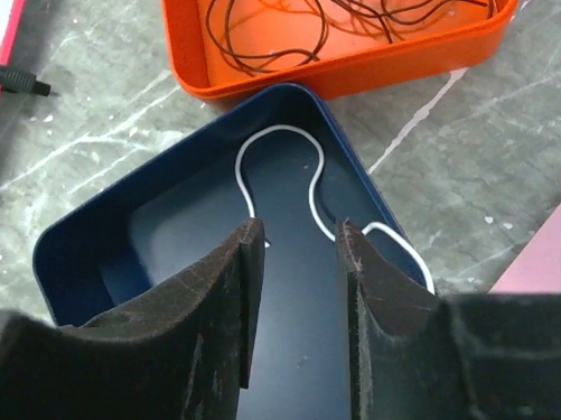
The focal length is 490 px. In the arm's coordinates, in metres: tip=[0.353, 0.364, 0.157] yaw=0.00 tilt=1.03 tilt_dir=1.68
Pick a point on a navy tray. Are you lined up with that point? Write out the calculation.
Navy tray: at (149, 226)
Spot straight below the gripper: (354, 237)
Offset right in the picture ≈ -0.133 m
Offset up in the picture ≈ 0.007 m
Picture right, in the arm's axes = (cos(yaw), sin(yaw)) = (cos(0.00), sin(0.00)) = (1.000, 0.000)
Picture up, in the arm's axes = (-sin(yaw), cos(yaw)) = (0.000, 1.000)
Move = offset right * picture right + offset up * picture up = -0.133 * (1.000, 0.000) + 0.007 * (0.000, 1.000) = (-0.133, 0.007) m
Target = tip + move = (0.353, 0.364) + (-0.133, 0.007) = (0.220, 0.371) m
Distance to move = sqrt((-0.133)^2 + 0.007^2) = 0.133 m
Lined up (within 0.02 m)? 0.133 >= 0.02, so no
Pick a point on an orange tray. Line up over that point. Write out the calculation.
Orange tray: at (363, 62)
Spot straight below the gripper: (354, 237)
Offset right in the picture ≈ 0.012 m
Offset up in the picture ≈ 0.088 m
Picture right, in the arm's axes = (cos(yaw), sin(yaw)) = (cos(0.00), sin(0.00)) = (1.000, 0.000)
Picture up, in the arm's axes = (-sin(yaw), cos(yaw)) = (0.000, 1.000)
Move = offset right * picture right + offset up * picture up = 0.012 * (1.000, 0.000) + 0.088 * (0.000, 1.000) = (0.012, 0.088) m
Target = tip + move = (0.353, 0.364) + (0.012, 0.088) = (0.365, 0.452) m
Distance to move = sqrt(0.012^2 + 0.088^2) = 0.089 m
Lined up before moving (within 0.02 m)? 0.089 >= 0.02, so no
